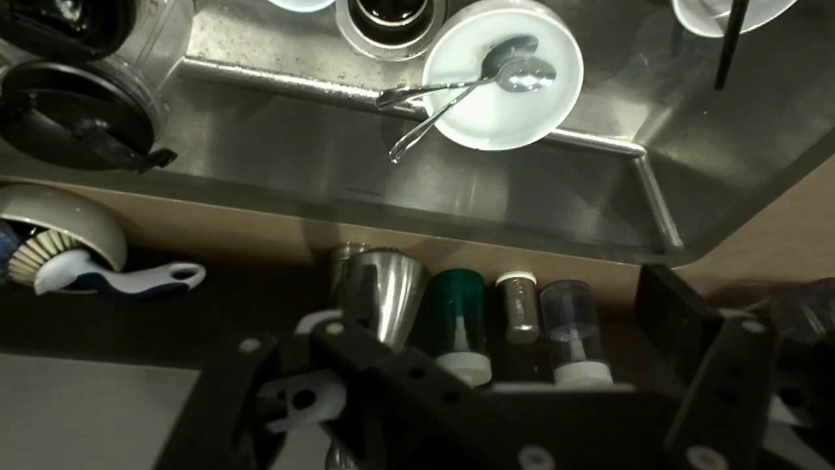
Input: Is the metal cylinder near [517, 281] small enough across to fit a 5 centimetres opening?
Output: yes
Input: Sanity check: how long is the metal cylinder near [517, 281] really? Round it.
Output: about 8 centimetres
